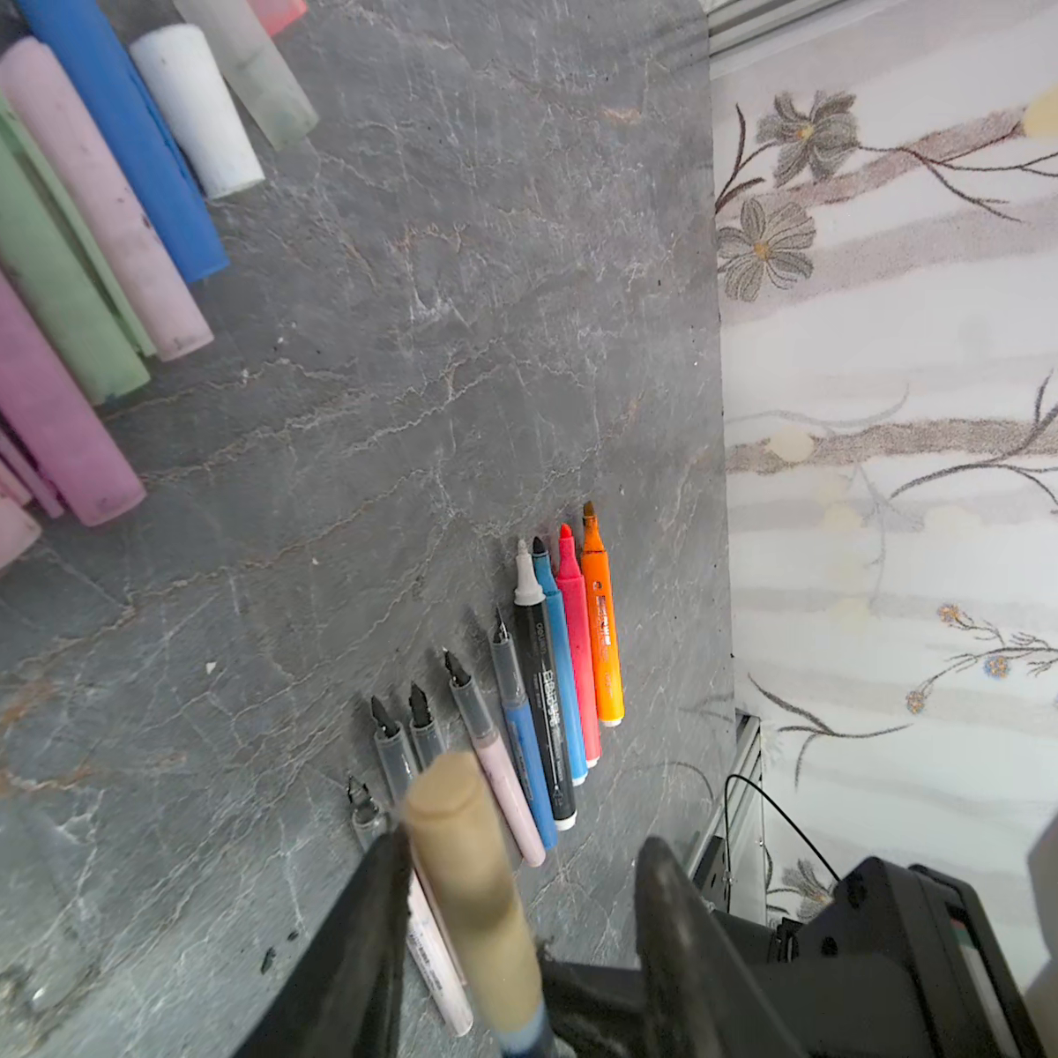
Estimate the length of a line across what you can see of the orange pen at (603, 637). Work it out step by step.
Actual size ≈ 11.9 cm
Edge pixels: (588, 503), (613, 725)
Apparent size = √((613 − 588)² + (725 − 503)²) = 223 px
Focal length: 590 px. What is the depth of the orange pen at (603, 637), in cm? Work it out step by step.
Depth = focal length × actual size ÷ apparent size = 590 × 11.9 ÷ 223 = 31.5 cm
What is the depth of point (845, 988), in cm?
12.4
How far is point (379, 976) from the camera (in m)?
0.077
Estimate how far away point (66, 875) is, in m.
0.125
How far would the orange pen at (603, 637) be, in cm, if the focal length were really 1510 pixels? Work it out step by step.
Depth = focal length × actual size ÷ apparent size = 1510 × 11.9 ÷ 223 = 80.6 cm
